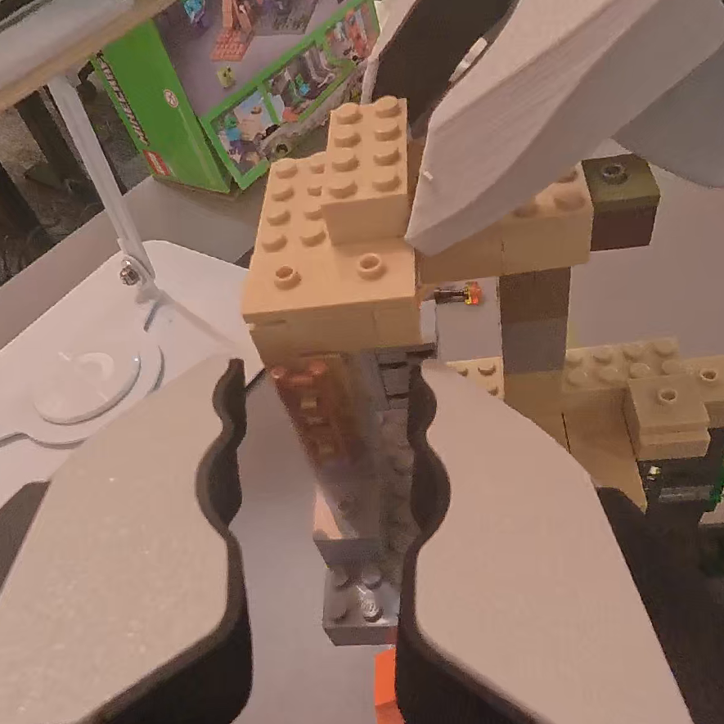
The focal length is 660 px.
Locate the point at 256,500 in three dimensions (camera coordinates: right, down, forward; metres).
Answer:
(-0.049, 0.065, 0.295)

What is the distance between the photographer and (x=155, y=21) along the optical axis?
0.387 metres

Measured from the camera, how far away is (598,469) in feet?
0.578

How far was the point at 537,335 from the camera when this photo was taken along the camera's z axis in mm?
165

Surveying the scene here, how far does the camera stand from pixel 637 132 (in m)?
0.111

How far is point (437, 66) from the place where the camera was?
0.467 feet

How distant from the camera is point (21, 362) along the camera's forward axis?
1.267 feet

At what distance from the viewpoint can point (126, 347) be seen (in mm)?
367

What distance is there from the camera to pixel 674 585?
0.257 ft

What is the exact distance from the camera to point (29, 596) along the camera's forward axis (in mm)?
71

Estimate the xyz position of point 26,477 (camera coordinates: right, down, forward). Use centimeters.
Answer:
(-17.2, 6.0, 32.6)
